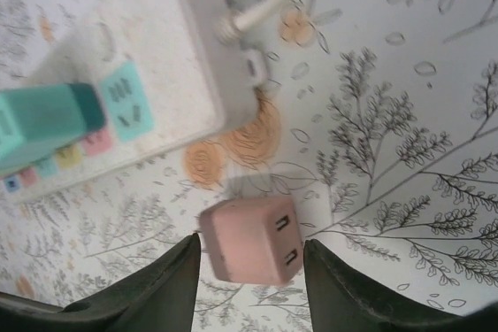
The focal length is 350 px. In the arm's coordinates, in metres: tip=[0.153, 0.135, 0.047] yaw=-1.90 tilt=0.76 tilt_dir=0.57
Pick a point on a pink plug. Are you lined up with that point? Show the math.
Pink plug: at (252, 236)
Where the gripper would land if lowered straight down: (268, 233)
Offset right in the image: about -0.007 m
Offset up in the image: about -0.004 m
Image right, in the arm's axes = (cos(yaw), sin(yaw)) = (cos(-1.90), sin(-1.90)) = (-0.323, -0.946)
Image up, in the arm's axes = (-sin(yaw), cos(yaw)) = (0.946, -0.323)
Move = offset right * image right + offset up * image up = -0.007 * (-0.323, -0.946) + (-0.004) * (0.946, -0.323) = (-0.002, 0.008) m
Goal = tip + move = (0.153, 0.135) + (-0.002, 0.008) = (0.151, 0.143) m
Length of the move = sqrt((-0.002)^2 + 0.008^2) = 0.008 m
Lined up (within 0.02 m)? 0.008 < 0.02, so yes
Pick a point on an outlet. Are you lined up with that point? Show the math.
Outlet: at (123, 93)
Where the gripper would land if lowered straight down: (268, 233)
Offset right in the image: about -0.085 m
Offset up in the image: about 0.055 m
Image right, in the arm's axes = (cos(yaw), sin(yaw)) = (cos(-1.90), sin(-1.90)) = (-0.323, -0.946)
Image up, in the arm's axes = (-sin(yaw), cos(yaw)) = (0.946, -0.323)
Move = offset right * image right + offset up * image up = -0.085 * (-0.323, -0.946) + 0.055 * (0.946, -0.323) = (0.079, 0.063) m
Goal = tip + move = (0.153, 0.135) + (0.079, 0.063) = (0.232, 0.198) m
Length of the move = sqrt(0.079^2 + 0.063^2) = 0.101 m
Lined up (within 0.02 m)? 0.101 >= 0.02, so no
